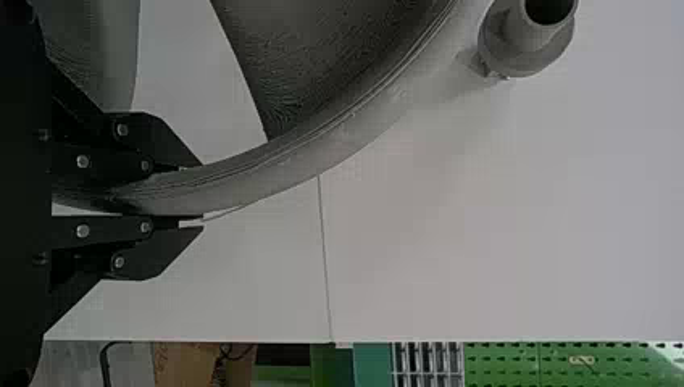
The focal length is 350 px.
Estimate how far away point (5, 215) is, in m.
0.07
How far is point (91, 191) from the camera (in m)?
0.11
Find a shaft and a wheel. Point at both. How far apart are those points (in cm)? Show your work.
Shaft: pixel (528, 37), depth ≈ 25.2 cm
Wheel: pixel (283, 165), depth ≈ 10.8 cm
Difference across the image ≈ 18.7 cm
Depth difference = 25.2 − 10.8 = 14.4 cm
Distance = √(difference across the image² + depth difference²) = √(18.7² + 14.4²) = 23.6 cm
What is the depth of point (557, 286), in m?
0.35
